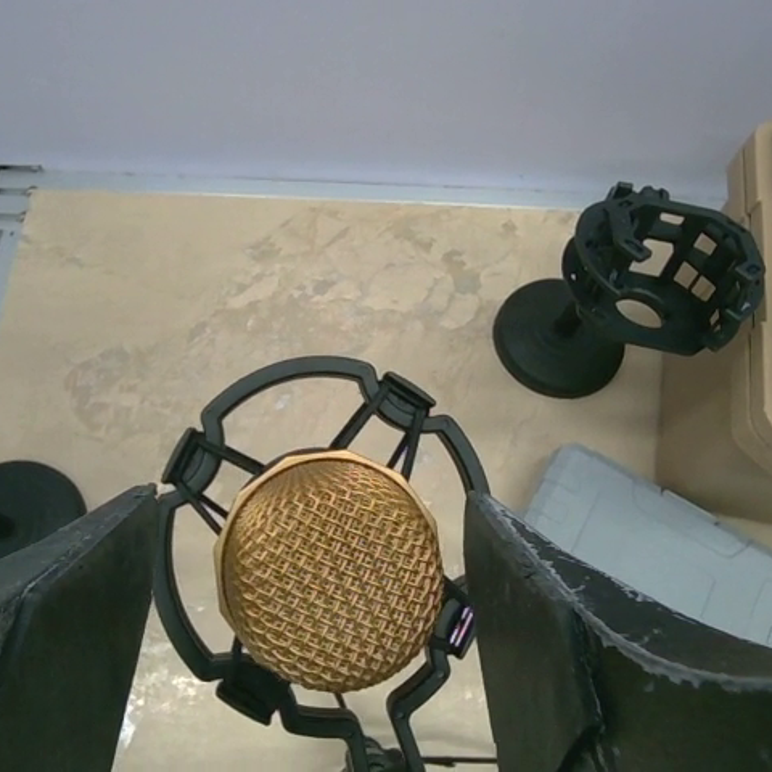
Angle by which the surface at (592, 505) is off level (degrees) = 1
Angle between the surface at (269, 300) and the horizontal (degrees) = 0
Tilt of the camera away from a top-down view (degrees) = 25
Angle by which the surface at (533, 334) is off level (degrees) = 7
